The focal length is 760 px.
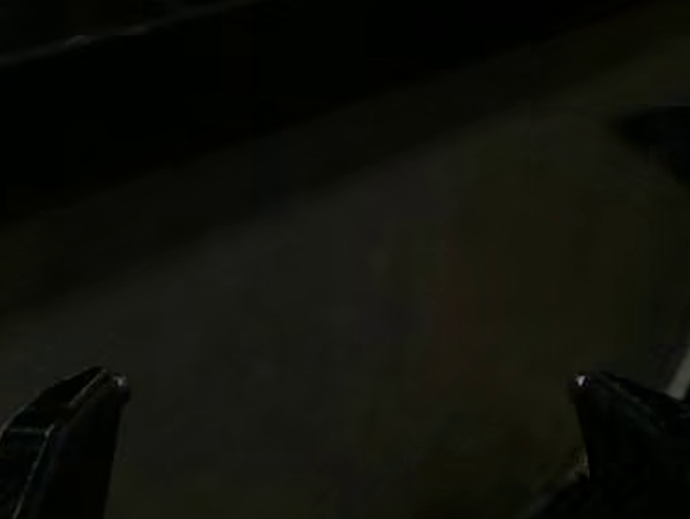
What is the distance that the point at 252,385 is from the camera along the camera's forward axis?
0.398 m

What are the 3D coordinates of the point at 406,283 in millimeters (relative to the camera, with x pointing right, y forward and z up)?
(36, 451, -14)

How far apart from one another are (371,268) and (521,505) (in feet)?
1.673

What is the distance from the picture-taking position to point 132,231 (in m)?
0.297

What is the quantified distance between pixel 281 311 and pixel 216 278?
0.053 metres

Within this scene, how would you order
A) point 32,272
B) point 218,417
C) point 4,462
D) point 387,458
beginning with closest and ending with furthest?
point 4,462 < point 32,272 < point 218,417 < point 387,458

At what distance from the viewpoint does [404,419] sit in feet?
1.738

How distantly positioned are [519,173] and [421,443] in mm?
214

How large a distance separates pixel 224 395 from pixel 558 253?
0.292 m

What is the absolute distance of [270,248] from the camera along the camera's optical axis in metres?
0.359

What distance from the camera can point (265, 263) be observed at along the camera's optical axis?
1.183ft

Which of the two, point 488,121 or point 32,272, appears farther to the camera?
point 488,121

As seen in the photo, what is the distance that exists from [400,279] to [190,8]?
9.21 inches

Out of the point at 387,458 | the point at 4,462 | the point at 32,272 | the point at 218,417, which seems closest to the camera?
the point at 4,462

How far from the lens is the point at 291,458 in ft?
1.493

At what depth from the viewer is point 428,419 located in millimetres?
555

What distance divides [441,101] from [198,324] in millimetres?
168

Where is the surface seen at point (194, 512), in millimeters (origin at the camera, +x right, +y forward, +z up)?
(-85, 415, -142)

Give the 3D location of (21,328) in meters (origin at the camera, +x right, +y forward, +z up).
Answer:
(-0.124, 0.283, -0.026)

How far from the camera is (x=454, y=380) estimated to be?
55.3 cm

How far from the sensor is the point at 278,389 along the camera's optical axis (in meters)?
0.414

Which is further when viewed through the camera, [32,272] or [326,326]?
[326,326]
